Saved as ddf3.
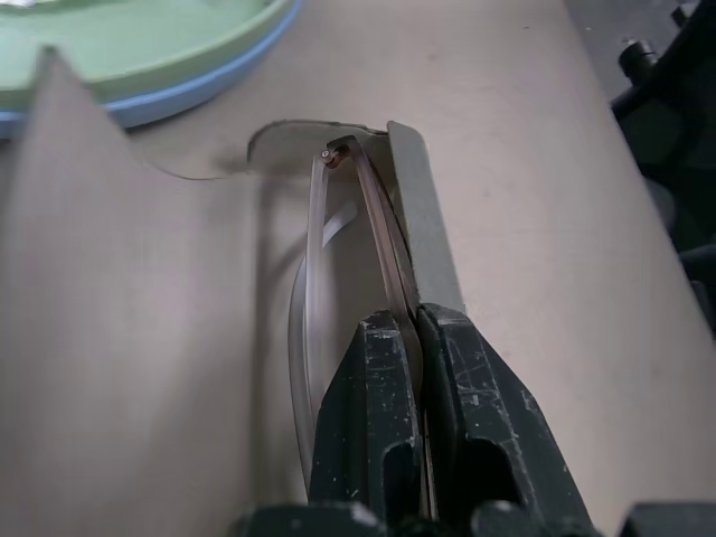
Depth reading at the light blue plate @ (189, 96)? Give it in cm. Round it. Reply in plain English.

Estimated at 14 centimetres.

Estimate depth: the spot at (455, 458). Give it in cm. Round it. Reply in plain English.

That's 6 centimetres.

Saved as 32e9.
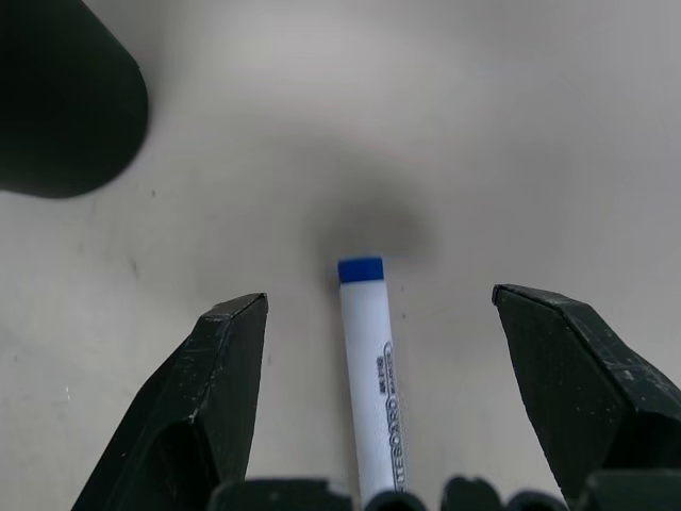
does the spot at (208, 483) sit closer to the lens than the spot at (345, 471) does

Yes.

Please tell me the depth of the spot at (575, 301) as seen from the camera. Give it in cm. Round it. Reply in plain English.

Its depth is about 8 centimetres.

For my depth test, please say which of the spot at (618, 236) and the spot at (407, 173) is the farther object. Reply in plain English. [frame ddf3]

Farther: the spot at (618, 236)

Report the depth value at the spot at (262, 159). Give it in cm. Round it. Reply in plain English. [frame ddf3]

It's 15 centimetres away.

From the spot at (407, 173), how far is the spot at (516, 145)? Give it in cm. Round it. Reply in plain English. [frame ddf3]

It comes to 9 centimetres.

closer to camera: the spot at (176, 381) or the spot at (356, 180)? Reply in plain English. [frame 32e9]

The spot at (176, 381) is nearer.

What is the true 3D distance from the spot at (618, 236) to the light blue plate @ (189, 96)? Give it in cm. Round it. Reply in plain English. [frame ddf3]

Looks like 17 centimetres.

